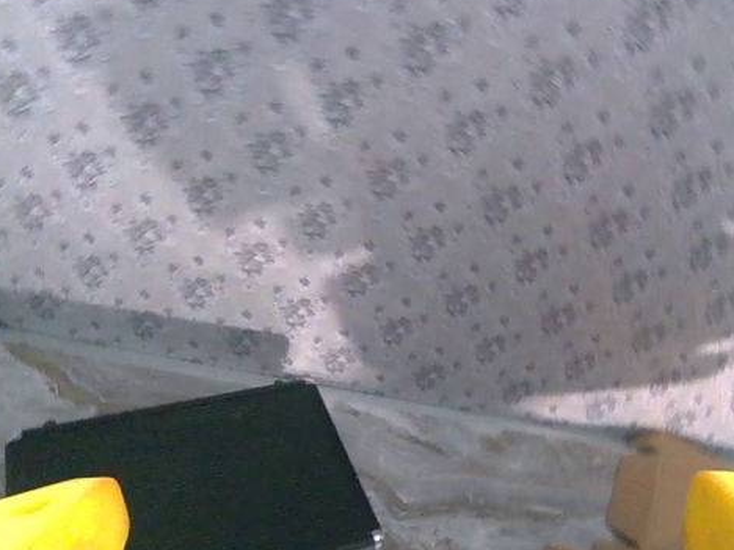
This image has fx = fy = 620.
the surface at (x=427, y=195) distance from viewpoint: 60.6 cm
the surface at (x=430, y=292) range from camera: 68.2 cm
shallower of the surface at (x=179, y=21) and the surface at (x=612, y=488): the surface at (x=179, y=21)
the surface at (x=454, y=416) range from camera: 76.6 cm
estimated 3D distance, the surface at (x=454, y=416) to the surface at (x=366, y=234): 27.6 cm
the surface at (x=188, y=541) distance from viewpoint: 51.6 cm
the surface at (x=366, y=234) distance from viewpoint: 63.9 cm
3D distance between the surface at (x=430, y=292) and the surface at (x=179, y=21): 36.3 cm
